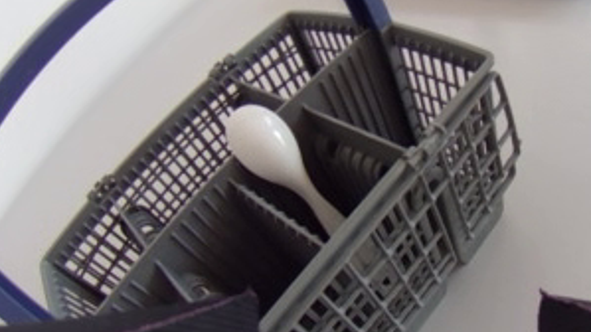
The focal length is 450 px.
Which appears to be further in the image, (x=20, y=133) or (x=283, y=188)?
(x=20, y=133)

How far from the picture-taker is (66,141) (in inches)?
23.99

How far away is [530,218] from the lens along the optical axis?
0.242 m

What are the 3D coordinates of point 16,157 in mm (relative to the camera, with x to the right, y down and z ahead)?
(-425, -19, 582)

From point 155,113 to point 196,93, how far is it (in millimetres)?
289

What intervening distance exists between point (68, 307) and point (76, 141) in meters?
0.446

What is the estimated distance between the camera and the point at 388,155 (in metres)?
0.186

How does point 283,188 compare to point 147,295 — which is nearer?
point 147,295

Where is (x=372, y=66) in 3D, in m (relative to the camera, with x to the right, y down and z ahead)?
(0.040, -0.053, 0.232)

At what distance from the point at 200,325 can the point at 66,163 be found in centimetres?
56.7

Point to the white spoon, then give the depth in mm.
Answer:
[277,159], 204 mm

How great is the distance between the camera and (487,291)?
22.8cm

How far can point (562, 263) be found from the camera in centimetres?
21.6

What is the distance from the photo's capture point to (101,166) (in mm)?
503

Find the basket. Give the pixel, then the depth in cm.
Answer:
[317, 291], 15.3 cm

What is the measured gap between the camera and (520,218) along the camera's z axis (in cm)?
24.6

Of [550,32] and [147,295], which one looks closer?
[147,295]

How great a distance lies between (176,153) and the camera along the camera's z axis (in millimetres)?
262

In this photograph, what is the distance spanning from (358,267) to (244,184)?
0.072m
